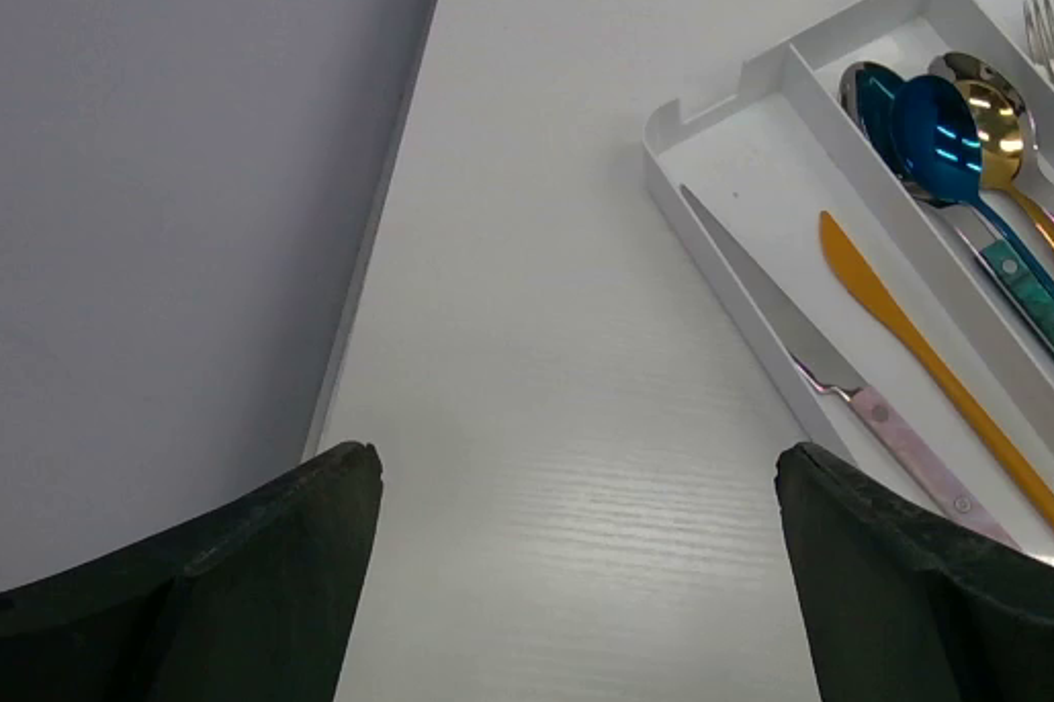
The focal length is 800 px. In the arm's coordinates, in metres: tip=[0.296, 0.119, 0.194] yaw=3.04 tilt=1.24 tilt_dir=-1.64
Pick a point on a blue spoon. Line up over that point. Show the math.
Blue spoon: at (934, 140)
Spot straight below the gripper: (636, 562)
Error right in the picture ~ 0.126 m
Error up in the picture ~ 0.161 m
Picture right, in the arm's axes = (cos(yaw), sin(yaw)) = (cos(3.04), sin(3.04)) = (-0.995, 0.101)
Picture up, in the arm's axes = (-sin(yaw), cos(yaw)) = (-0.101, -0.995)
Move = error right * picture right + error up * picture up = 0.126 * (-0.995, 0.101) + 0.161 * (-0.101, -0.995) = (-0.142, -0.147) m
Goal = tip + move = (0.296, 0.119) + (-0.142, -0.147) = (0.154, -0.028) m
Length of the move = sqrt((-0.142)**2 + (-0.147)**2) = 0.204 m
Lined up before the move (within 0.02 m)? 0.204 >= 0.02, so no
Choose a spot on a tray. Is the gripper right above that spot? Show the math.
Tray: at (766, 177)
Spot straight below the gripper: (636, 562)
Error right in the picture ~ 0.061 m
Error up in the picture ~ 0.166 m
Picture right, in the arm's axes = (cos(yaw), sin(yaw)) = (cos(3.04), sin(3.04)) = (-0.995, 0.101)
Picture up, in the arm's axes = (-sin(yaw), cos(yaw)) = (-0.101, -0.995)
Move = error right * picture right + error up * picture up = 0.061 * (-0.995, 0.101) + 0.166 * (-0.101, -0.995) = (-0.077, -0.159) m
Goal = tip + move = (0.296, 0.119) + (-0.077, -0.159) = (0.219, -0.040) m
Length of the move = sqrt((-0.077)**2 + (-0.159)**2) = 0.177 m
Lined up (within 0.02 m)? 0.177 >= 0.02, so no
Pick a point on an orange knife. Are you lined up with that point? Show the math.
Orange knife: at (948, 391)
Spot straight below the gripper: (636, 562)
Error right in the picture ~ 0.128 m
Error up in the picture ~ 0.064 m
Picture right, in the arm's axes = (cos(yaw), sin(yaw)) = (cos(3.04), sin(3.04)) = (-0.995, 0.101)
Picture up, in the arm's axes = (-sin(yaw), cos(yaw)) = (-0.101, -0.995)
Move = error right * picture right + error up * picture up = 0.128 * (-0.995, 0.101) + 0.064 * (-0.101, -0.995) = (-0.134, -0.051) m
Goal = tip + move = (0.296, 0.119) + (-0.134, -0.051) = (0.162, 0.068) m
Length of the move = sqrt((-0.134)**2 + (-0.051)**2) = 0.143 m
Lined up (within 0.02 m)? 0.143 >= 0.02, so no
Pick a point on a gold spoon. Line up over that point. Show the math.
Gold spoon: at (995, 109)
Spot straight below the gripper: (636, 562)
Error right in the picture ~ 0.156 m
Error up in the picture ~ 0.179 m
Picture right, in the arm's axes = (cos(yaw), sin(yaw)) = (cos(3.04), sin(3.04)) = (-0.995, 0.101)
Picture up, in the arm's axes = (-sin(yaw), cos(yaw)) = (-0.101, -0.995)
Move = error right * picture right + error up * picture up = 0.156 * (-0.995, 0.101) + 0.179 * (-0.101, -0.995) = (-0.173, -0.162) m
Goal = tip + move = (0.296, 0.119) + (-0.173, -0.162) = (0.123, -0.043) m
Length of the move = sqrt((-0.173)**2 + (-0.162)**2) = 0.237 m
Lined up before the move (within 0.02 m)? 0.237 >= 0.02, so no
